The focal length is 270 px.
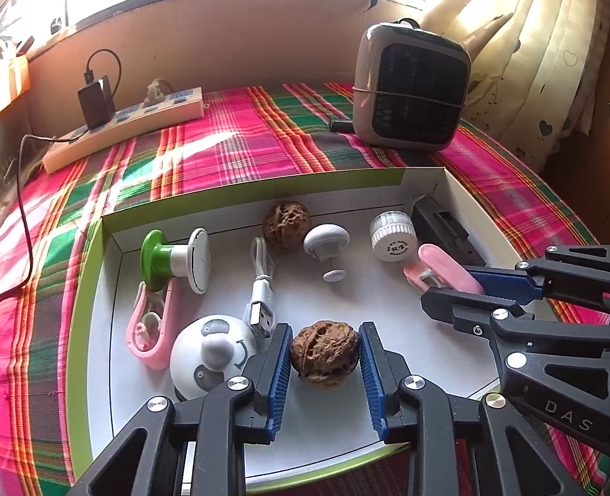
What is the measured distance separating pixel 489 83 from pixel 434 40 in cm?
40.3

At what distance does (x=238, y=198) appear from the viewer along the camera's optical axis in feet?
0.512

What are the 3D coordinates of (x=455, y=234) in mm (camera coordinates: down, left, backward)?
(-9, -93, -150)

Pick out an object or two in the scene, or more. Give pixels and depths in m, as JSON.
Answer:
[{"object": "ribbed white cap", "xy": [393, 238], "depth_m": 0.146}, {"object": "shallow white box", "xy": [103, 280], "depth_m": 0.126}, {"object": "small fan heater", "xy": [410, 87], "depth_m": 0.207}, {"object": "power strip", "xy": [125, 127], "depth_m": 0.269}, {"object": "white mushroom-shaped knob", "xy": [326, 242], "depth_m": 0.146}, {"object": "walnut", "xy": [324, 353], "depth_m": 0.097}]

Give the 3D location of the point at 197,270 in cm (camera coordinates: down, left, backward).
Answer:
(1.1, 5.3, -12.6)

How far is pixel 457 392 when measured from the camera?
10.9cm

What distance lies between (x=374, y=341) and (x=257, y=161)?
189 mm

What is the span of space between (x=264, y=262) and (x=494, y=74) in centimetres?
63.4

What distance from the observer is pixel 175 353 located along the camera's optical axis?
10.0cm

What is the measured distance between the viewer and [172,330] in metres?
0.115

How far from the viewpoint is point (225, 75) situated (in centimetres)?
40.9

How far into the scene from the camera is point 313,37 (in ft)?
1.298

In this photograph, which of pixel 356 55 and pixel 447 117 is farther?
pixel 356 55

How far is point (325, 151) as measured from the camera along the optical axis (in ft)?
0.816

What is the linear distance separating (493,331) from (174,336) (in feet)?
0.470

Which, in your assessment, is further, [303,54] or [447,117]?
[303,54]

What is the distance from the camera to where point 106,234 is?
137 millimetres

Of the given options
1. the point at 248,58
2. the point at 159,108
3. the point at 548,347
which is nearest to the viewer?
the point at 548,347
